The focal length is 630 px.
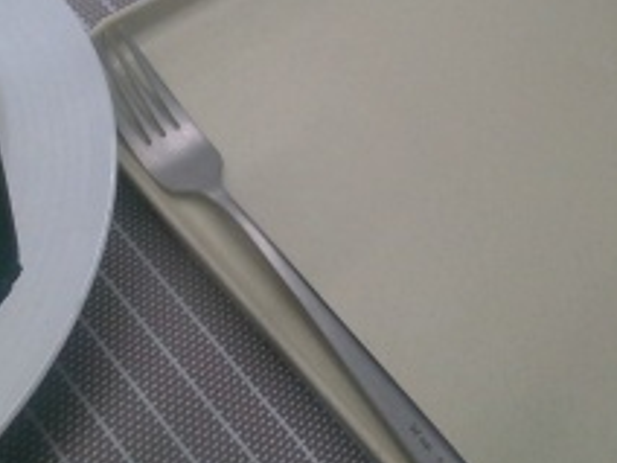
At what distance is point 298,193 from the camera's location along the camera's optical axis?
0.211m

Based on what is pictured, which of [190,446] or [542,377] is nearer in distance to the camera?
[190,446]

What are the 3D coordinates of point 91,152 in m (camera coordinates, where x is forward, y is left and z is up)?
(0.170, 0.059, 0.022)

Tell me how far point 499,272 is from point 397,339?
0.145ft

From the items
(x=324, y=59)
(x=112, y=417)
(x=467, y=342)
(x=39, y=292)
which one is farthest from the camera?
(x=324, y=59)

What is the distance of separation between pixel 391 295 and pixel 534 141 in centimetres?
8.8

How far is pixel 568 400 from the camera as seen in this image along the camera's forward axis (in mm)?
201

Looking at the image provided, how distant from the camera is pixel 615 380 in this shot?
20.7 cm

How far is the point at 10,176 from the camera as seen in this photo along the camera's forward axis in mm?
169

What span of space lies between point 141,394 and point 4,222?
10.6cm

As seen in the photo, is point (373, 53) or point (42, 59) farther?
point (373, 53)

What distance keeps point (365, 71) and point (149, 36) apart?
0.267ft

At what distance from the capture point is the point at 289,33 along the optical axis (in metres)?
0.238

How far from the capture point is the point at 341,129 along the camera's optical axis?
0.224m

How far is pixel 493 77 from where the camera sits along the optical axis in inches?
9.80

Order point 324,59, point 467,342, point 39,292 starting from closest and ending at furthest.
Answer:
point 39,292 → point 467,342 → point 324,59

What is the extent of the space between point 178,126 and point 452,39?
11.8 cm

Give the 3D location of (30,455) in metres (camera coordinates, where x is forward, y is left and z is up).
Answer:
(0.167, 0.073, -0.059)

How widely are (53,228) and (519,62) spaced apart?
0.623 feet

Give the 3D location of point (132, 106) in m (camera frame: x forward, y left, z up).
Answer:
(0.213, 0.060, 0.043)

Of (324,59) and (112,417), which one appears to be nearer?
(112,417)

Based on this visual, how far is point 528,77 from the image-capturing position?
9.95 inches

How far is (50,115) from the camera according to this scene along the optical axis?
17.5cm
